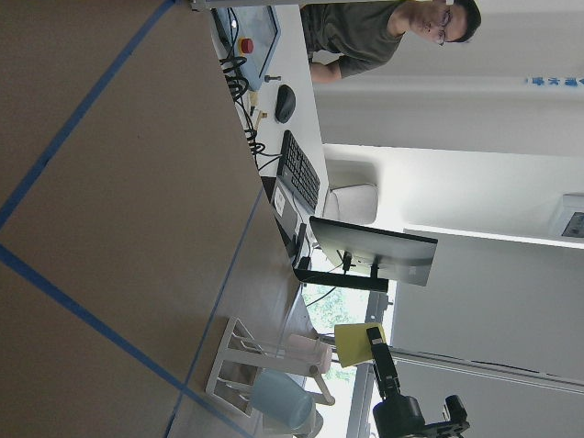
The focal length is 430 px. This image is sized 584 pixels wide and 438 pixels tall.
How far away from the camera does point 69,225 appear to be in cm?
39.1

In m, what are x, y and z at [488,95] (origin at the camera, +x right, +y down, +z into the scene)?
(1.067, -0.667, 2.316)

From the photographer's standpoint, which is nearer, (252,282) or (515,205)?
(252,282)

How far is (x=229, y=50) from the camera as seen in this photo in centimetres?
84.3

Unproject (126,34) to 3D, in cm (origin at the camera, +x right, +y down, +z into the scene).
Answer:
(-16.9, -18.9, 43.7)

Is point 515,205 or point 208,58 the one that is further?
point 515,205

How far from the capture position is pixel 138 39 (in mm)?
455

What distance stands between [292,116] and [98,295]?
96.2 cm

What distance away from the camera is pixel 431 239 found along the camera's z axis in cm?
100.0

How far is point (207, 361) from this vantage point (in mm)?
691

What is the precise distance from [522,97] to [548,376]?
5.175 feet

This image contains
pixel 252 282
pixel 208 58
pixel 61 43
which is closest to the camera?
pixel 61 43

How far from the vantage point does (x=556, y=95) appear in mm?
2199

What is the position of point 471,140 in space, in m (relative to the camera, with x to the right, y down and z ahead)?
(0.951, -0.419, 2.267)

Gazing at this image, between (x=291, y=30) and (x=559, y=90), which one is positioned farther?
(x=559, y=90)

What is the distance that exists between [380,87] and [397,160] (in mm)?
433

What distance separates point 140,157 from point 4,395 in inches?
10.23

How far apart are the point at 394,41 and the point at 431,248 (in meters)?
1.195

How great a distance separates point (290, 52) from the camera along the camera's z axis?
1.227m

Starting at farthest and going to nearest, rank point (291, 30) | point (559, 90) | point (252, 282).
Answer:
point (559, 90)
point (291, 30)
point (252, 282)

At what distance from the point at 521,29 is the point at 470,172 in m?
0.833

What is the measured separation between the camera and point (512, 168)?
2.261m

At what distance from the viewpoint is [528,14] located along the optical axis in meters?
2.281
